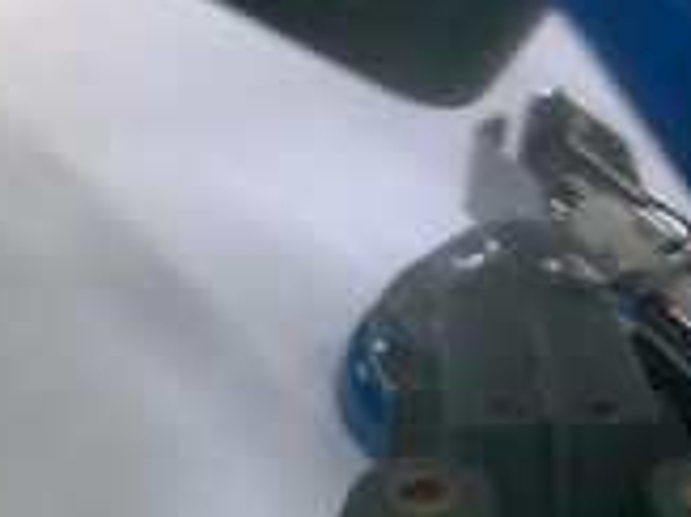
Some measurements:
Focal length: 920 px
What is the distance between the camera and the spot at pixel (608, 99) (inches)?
The camera is 6.8 inches from the spot at pixel (608, 99).

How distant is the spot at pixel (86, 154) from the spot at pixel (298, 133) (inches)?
Roughly 1.5 inches in a straight line.

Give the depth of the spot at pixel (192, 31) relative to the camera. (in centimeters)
Approximately 19.2 centimeters.

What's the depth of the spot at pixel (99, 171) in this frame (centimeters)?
About 16.6 centimeters from the camera.

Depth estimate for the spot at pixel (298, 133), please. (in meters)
0.170 meters.

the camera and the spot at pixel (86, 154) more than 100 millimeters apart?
Yes.

